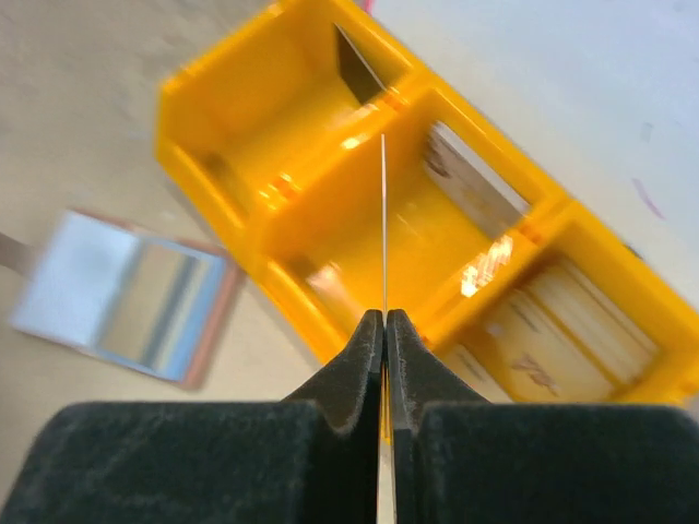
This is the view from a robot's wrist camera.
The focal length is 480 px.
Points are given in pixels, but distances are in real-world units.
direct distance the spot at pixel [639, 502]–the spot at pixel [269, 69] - 38 cm
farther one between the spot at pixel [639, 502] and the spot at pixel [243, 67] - the spot at pixel [243, 67]
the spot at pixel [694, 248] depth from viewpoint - 27 cm
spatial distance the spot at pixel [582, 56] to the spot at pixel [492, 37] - 6 cm
